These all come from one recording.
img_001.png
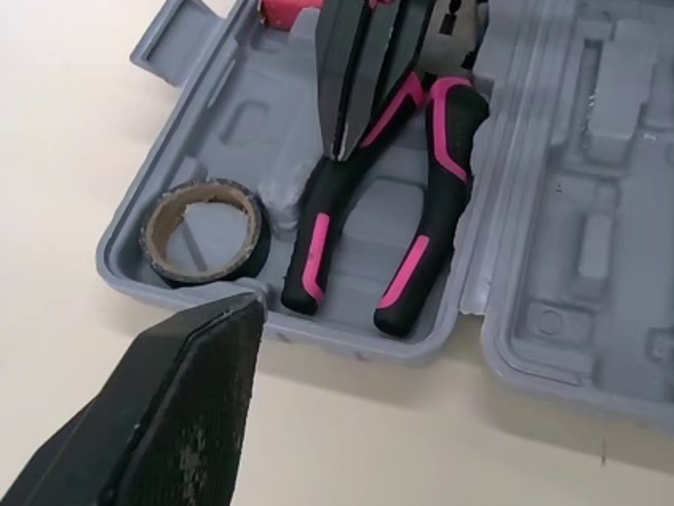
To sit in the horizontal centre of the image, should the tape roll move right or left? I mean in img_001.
Right
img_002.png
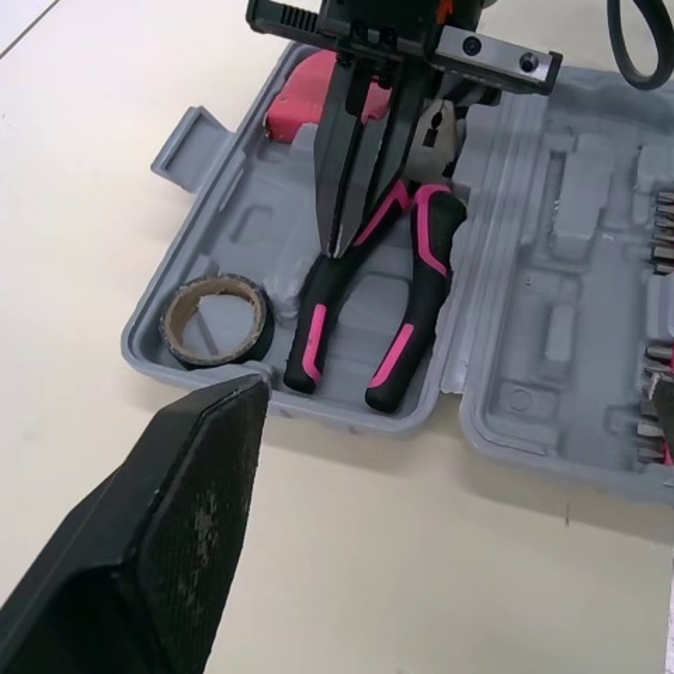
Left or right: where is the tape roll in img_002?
Left
